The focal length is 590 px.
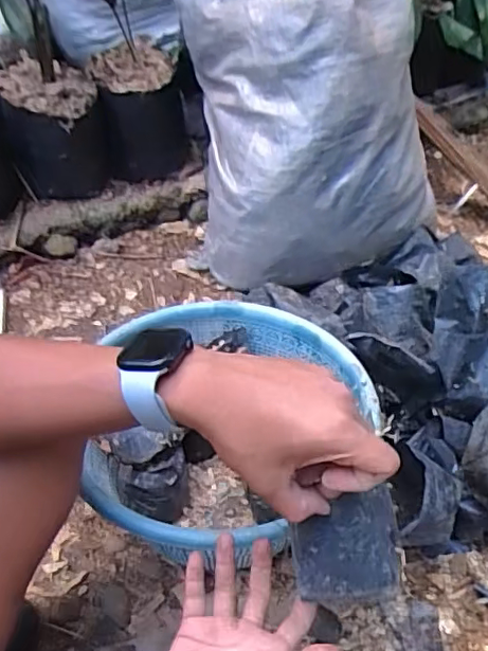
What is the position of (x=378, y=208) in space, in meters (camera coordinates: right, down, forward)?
(0.211, -0.175, 0.958)

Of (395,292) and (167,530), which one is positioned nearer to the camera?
(167,530)

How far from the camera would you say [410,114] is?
0.95 m

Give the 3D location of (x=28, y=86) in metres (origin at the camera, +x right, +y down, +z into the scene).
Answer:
(-0.333, -0.358, 0.979)

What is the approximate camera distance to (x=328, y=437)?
1.123ft

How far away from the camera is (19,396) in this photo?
383 mm

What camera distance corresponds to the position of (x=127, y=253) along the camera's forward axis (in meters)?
1.10

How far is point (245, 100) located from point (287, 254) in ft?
0.75

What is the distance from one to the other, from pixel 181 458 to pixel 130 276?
442mm

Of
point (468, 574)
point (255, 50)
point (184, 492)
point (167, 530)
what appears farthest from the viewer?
point (255, 50)

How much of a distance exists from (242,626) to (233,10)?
79.5cm

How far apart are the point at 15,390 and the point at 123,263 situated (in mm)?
724

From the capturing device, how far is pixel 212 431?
1.186ft

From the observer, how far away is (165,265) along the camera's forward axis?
3.621ft

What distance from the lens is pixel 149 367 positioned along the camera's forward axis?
356mm

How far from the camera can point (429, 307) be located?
0.87 metres

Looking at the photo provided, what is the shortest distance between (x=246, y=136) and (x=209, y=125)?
0.09 m

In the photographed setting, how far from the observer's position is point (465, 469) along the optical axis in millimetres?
672

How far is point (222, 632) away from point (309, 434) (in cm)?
22.1

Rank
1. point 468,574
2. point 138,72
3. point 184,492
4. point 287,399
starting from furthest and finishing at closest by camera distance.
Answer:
point 138,72, point 184,492, point 468,574, point 287,399

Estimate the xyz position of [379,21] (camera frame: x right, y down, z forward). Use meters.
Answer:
(0.179, -0.390, 0.844)

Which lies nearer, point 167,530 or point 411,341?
point 167,530

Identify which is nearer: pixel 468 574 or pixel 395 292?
pixel 468 574
